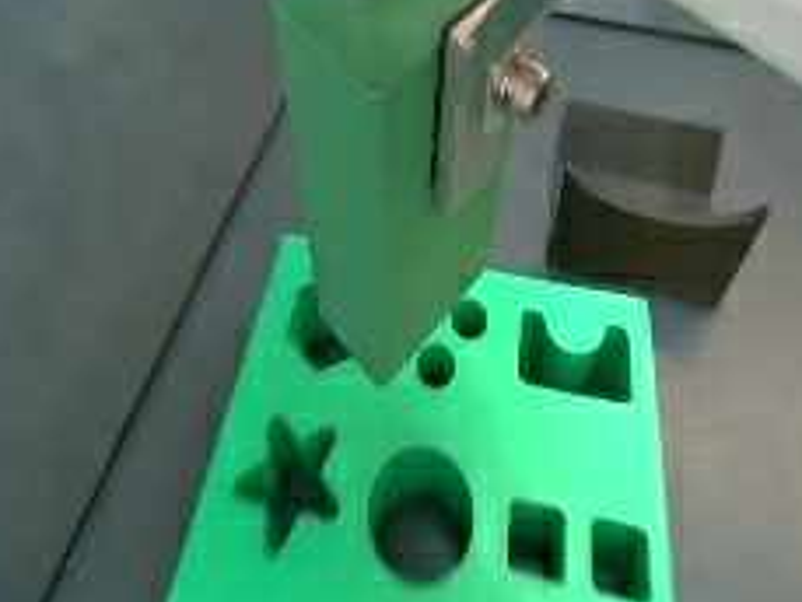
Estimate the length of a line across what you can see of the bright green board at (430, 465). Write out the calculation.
Physical span ≈ 23.0 cm
Edges: (215, 465), (660, 465)
Apparent span = 660 - 215 = 445 px
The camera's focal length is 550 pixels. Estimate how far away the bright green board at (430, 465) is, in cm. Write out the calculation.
Depth = focal length × physical span / apparent span = 550 × 23.0 / 445 = 28.4 cm
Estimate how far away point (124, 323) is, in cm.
36.0
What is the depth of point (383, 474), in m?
0.288
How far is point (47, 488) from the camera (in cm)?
31.0
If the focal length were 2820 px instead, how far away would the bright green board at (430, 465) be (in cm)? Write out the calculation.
Depth = focal length × physical span / apparent span = 2820 × 23.0 / 445 = 145.8 cm
